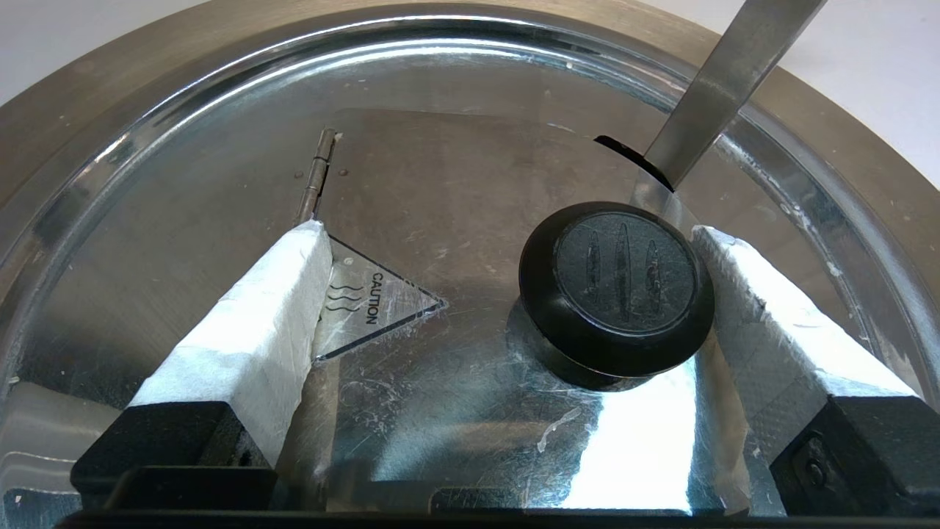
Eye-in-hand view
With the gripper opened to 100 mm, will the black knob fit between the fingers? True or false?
True
